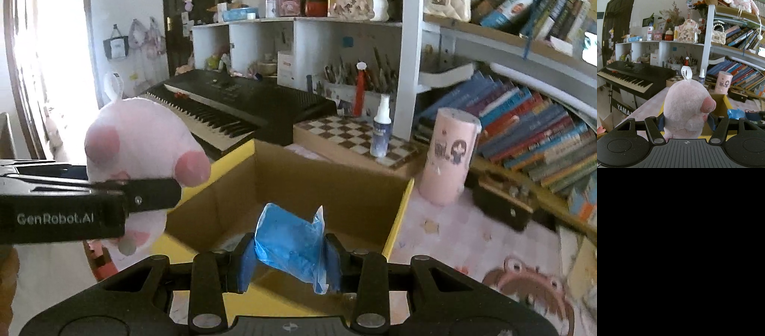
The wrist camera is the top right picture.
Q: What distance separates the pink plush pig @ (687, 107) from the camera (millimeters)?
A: Depth: 104 millimeters.
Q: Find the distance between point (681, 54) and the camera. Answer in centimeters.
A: Roughly 99.4 centimeters from the viewpoint.
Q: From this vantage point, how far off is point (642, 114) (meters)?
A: About 0.396 meters.
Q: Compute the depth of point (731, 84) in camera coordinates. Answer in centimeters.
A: Estimated at 70.1 centimeters.
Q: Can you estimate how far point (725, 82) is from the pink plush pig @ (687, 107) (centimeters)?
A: It's about 48.5 centimeters.
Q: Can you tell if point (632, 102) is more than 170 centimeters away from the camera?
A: No.
